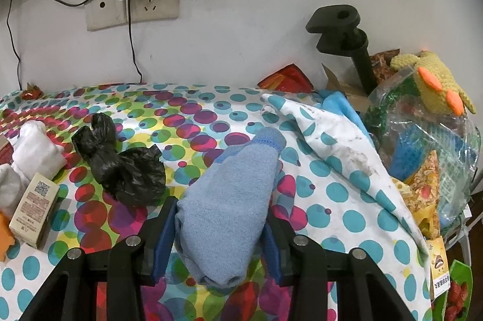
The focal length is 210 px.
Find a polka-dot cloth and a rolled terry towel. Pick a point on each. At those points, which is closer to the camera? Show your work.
Polka-dot cloth: pixel (163, 109), depth ≈ 27.4 cm
Rolled terry towel: pixel (230, 189), depth ≈ 10.2 cm
Depths: 10.2 < 27.4
Closer to the camera: rolled terry towel
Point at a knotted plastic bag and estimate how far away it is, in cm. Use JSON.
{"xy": [123, 162], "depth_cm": 15.7}
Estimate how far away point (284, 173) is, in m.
0.174
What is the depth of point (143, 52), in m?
0.301
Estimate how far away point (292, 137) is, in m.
0.219
